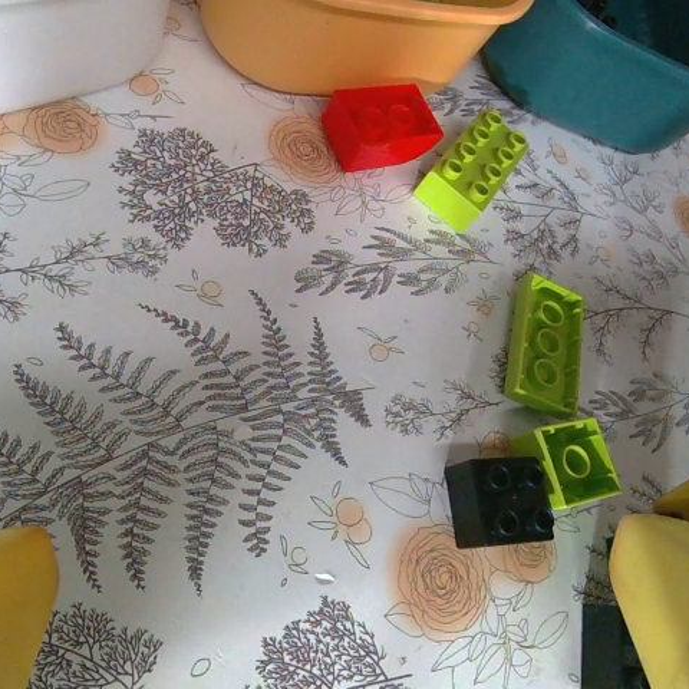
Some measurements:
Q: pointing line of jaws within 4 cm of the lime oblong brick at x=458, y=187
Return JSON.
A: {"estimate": false}
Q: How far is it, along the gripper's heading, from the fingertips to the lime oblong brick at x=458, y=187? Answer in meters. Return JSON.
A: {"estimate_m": 0.197}
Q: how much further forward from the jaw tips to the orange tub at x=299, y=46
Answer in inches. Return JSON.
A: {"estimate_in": 7.9}
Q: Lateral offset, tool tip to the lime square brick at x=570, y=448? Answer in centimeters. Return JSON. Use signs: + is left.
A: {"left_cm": -9.8}
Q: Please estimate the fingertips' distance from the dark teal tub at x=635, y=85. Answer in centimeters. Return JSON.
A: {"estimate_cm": 31.3}
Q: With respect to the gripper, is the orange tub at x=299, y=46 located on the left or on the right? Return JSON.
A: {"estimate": "left"}
